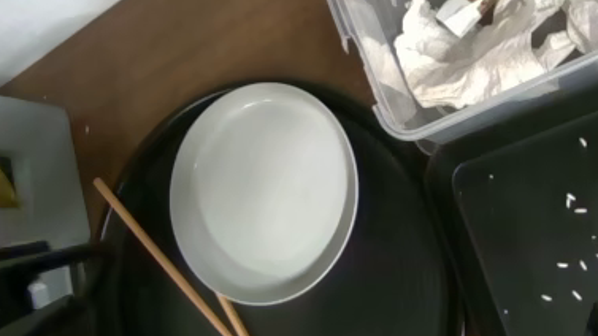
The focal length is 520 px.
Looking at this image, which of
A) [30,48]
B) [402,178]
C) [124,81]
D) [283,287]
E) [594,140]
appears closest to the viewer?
[594,140]

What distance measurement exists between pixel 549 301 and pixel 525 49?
16.8cm

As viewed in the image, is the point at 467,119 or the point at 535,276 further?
the point at 535,276

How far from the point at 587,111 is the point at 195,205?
336 mm

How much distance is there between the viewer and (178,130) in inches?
19.97

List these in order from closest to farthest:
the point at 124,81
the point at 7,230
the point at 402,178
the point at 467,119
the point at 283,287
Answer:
the point at 467,119
the point at 402,178
the point at 283,287
the point at 7,230
the point at 124,81

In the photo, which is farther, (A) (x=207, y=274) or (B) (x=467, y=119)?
(A) (x=207, y=274)

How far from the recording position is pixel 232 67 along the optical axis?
1.624 ft

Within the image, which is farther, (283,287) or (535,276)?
(283,287)

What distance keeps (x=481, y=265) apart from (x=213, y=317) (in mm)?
236

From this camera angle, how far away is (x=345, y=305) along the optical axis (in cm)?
41.0

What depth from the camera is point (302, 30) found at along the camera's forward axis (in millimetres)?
462

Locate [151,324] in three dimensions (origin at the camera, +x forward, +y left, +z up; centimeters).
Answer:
(50.4, 13.7, -14.6)

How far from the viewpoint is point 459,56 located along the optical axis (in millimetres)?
371

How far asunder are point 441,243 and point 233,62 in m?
0.258

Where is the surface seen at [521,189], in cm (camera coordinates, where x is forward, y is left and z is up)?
(35.3, -15.7, -1.5)

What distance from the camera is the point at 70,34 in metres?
0.615

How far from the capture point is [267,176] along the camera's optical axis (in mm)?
456

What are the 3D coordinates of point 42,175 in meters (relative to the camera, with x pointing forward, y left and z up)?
(0.542, 0.260, -0.007)

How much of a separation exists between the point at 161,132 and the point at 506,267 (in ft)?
1.102

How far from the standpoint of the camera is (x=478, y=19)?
0.354 metres

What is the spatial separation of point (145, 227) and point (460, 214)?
30.6 cm

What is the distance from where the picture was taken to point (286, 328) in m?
0.433
